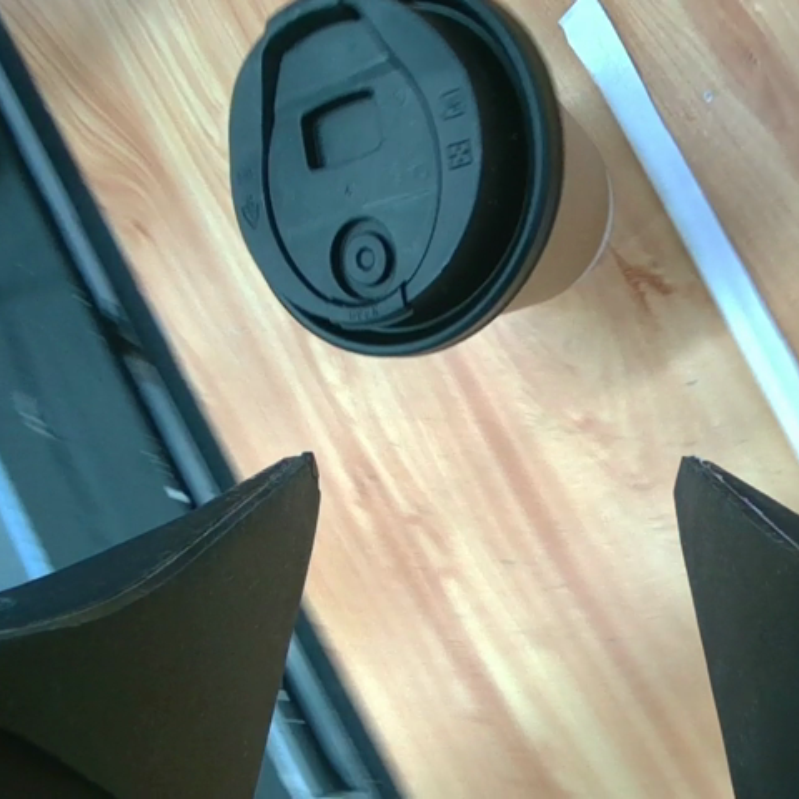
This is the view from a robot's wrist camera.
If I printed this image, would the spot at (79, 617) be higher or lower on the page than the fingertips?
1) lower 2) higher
1
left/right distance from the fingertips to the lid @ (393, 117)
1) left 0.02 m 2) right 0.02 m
1
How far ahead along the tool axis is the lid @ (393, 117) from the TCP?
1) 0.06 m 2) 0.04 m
1
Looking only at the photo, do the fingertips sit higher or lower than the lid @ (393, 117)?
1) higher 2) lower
2
